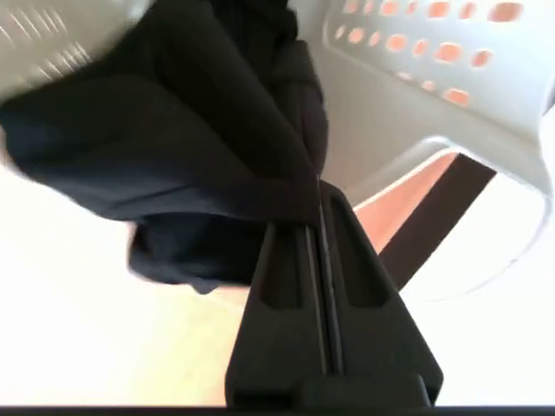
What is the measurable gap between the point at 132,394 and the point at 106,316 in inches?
7.37

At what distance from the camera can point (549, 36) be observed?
253 mm

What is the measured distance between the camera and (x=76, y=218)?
19.98 inches

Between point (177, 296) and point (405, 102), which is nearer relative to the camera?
point (405, 102)

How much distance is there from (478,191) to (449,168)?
0.241ft

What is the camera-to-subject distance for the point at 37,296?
21.02 inches

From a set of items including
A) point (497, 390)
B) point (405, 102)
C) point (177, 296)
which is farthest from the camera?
point (177, 296)

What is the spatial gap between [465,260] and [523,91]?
0.43m

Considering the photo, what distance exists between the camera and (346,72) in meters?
0.39

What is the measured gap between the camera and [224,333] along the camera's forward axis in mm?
674

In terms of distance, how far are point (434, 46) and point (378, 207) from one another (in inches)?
15.05

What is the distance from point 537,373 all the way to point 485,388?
0.07 m

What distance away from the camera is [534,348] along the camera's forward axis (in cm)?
49.5

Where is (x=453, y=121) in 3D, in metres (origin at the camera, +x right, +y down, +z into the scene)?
(0.134, -0.065, 0.281)

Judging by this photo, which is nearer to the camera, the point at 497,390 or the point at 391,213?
the point at 497,390

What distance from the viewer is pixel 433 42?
0.32 m

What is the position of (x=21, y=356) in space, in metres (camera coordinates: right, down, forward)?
(-0.390, 0.227, 0.566)

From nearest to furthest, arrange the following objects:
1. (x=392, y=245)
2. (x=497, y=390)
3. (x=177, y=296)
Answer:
(x=497, y=390), (x=177, y=296), (x=392, y=245)

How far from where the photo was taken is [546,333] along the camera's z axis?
493mm

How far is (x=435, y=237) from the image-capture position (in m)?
0.67

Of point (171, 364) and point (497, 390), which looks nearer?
point (497, 390)

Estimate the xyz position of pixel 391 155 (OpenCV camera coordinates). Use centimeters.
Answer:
(8.9, -4.1, 29.1)

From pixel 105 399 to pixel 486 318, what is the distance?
65.1 cm
